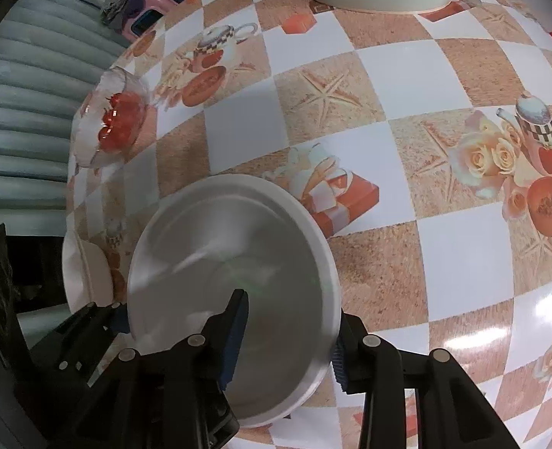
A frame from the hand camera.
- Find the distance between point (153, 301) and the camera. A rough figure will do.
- 14 centimeters.
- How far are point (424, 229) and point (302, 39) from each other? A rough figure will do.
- 16 centimeters.
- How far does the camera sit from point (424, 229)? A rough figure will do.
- 11 centimeters.
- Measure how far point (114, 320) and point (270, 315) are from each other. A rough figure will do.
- 10 centimeters.
